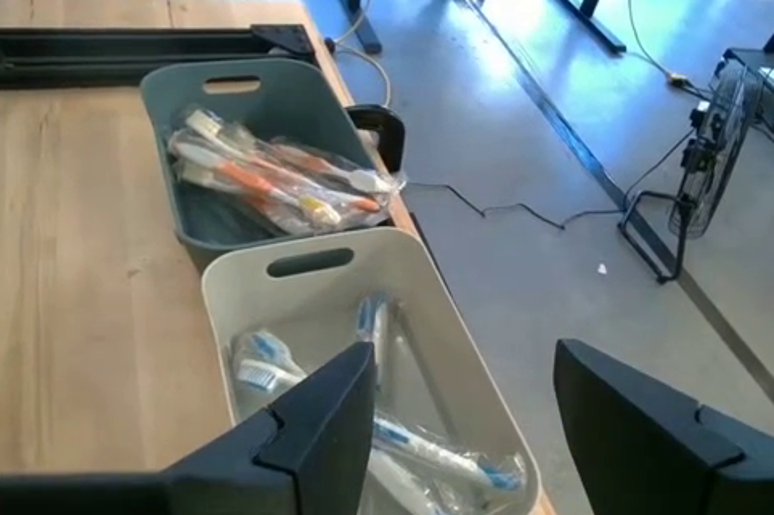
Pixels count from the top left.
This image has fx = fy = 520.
Q: Is the dark bin at (230,161) neither right of the centre nor in the exact middle of the photo?
A: Yes
Q: If the dark bin at (230,161) were shoved to the left across the picture, would it head toward the edge or the middle?
A: The edge
